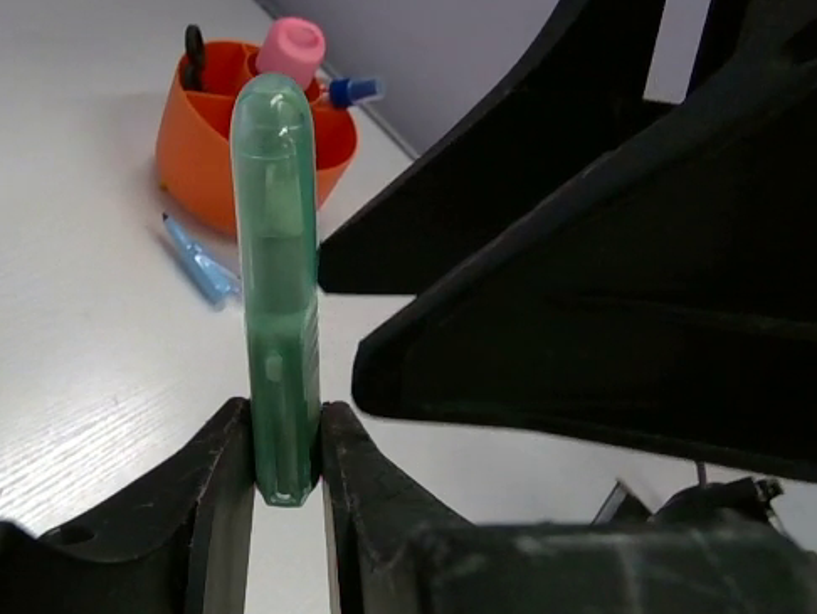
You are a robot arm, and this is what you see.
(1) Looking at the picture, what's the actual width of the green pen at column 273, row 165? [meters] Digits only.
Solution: 0.011
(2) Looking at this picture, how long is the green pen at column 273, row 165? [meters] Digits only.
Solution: 0.072
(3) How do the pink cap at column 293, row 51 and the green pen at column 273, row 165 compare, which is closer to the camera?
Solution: green pen
